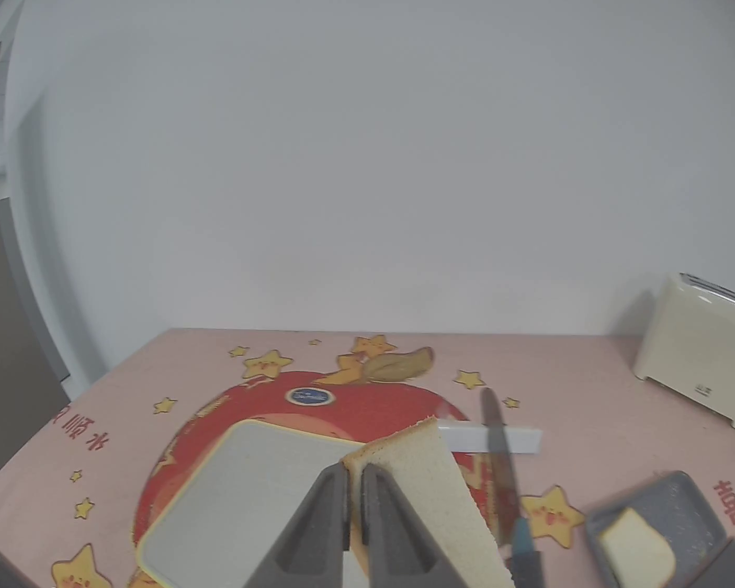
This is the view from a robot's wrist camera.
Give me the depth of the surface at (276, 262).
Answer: 47.3 centimeters
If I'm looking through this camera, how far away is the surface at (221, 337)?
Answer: 50.7 centimeters
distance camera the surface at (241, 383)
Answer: 36.5 centimeters
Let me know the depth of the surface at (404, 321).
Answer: 47.5 centimeters
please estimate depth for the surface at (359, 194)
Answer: 41.5 centimeters
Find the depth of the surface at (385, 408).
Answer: 30.8 centimeters
